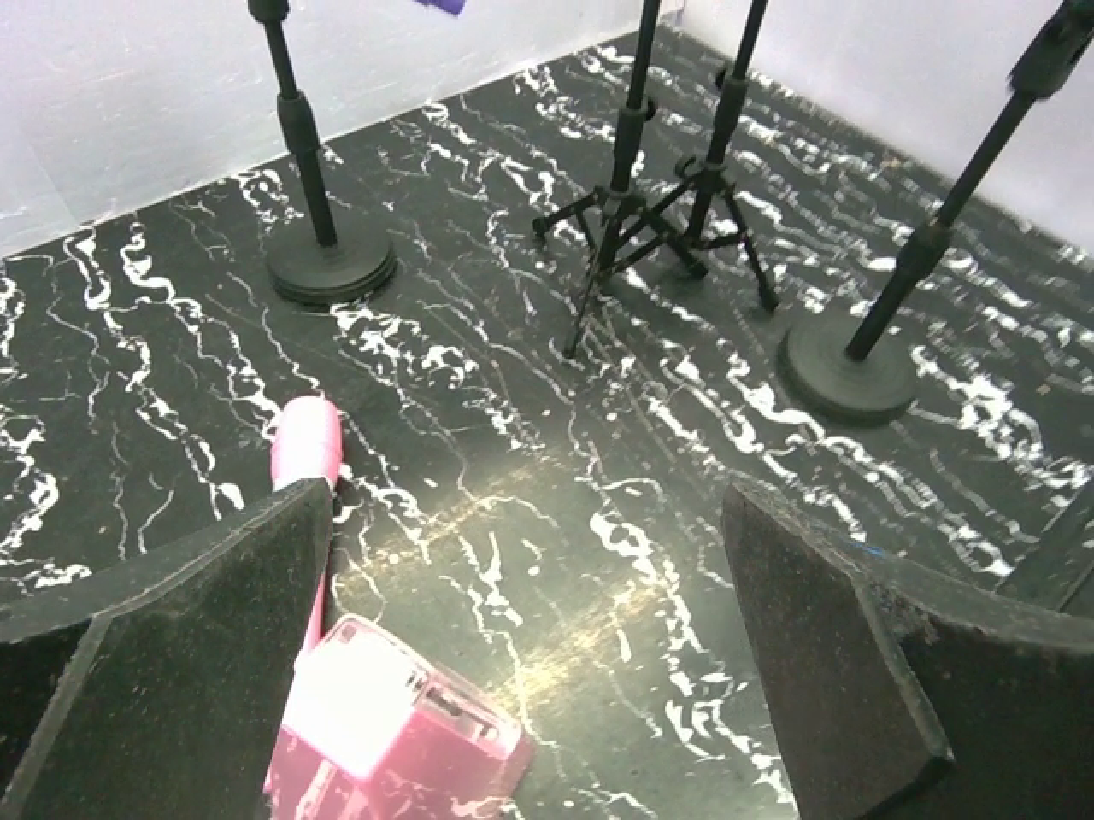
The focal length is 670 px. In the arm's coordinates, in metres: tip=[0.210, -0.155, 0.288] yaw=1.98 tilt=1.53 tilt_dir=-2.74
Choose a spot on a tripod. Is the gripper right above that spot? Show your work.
Tripod: at (621, 204)
Going straight down, the gripper lands at: (506, 721)
Offset right in the image: about 0.077 m
Offset up in the image: about 0.356 m
Image right, in the arm's axes = (cos(yaw), sin(yaw)) = (cos(1.98), sin(1.98)) = (-0.398, 0.917)
Image up, in the arm's axes = (-sin(yaw), cos(yaw)) = (-0.917, -0.398)
Move = offset right * image right + offset up * image up = 0.077 * (-0.398, 0.917) + 0.356 * (-0.917, -0.398) = (-0.357, -0.071) m
Target = tip + move = (0.210, -0.155) + (-0.357, -0.071) = (-0.147, -0.226) m
Length of the move = sqrt((-0.357)^2 + (-0.071)^2) = 0.364 m
Lined up (within 0.02 m)? 0.364 >= 0.02, so no
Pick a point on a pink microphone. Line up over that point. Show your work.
Pink microphone: at (310, 427)
Going straight down, the gripper lands at: (506, 721)
Offset right in the image: about -0.133 m
Offset up in the image: about 0.184 m
Image right, in the arm's axes = (cos(yaw), sin(yaw)) = (cos(1.98), sin(1.98)) = (-0.398, 0.917)
Image up, in the arm's axes = (-sin(yaw), cos(yaw)) = (-0.917, -0.398)
Move = offset right * image right + offset up * image up = -0.133 * (-0.398, 0.917) + 0.184 * (-0.917, -0.398) = (-0.116, -0.195) m
Target = tip + move = (0.210, -0.155) + (-0.116, -0.195) = (0.094, -0.350) m
Length of the move = sqrt((-0.116)^2 + (-0.195)^2) = 0.227 m
Lined up before moving (within 0.02 m)? 0.227 >= 0.02, so no
